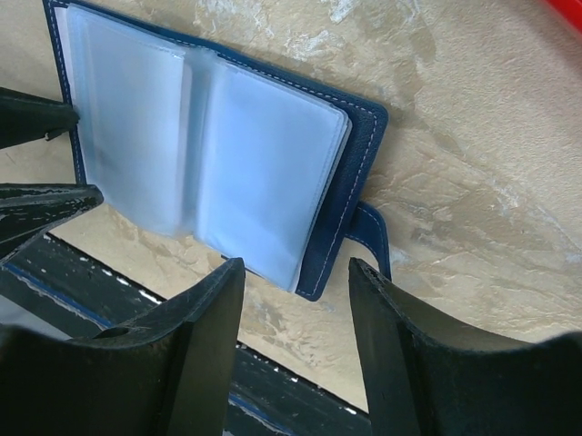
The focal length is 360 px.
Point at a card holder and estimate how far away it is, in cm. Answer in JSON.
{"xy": [213, 147], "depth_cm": 16.0}
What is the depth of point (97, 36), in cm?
14.8
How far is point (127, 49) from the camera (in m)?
0.147
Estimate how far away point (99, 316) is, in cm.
28.8
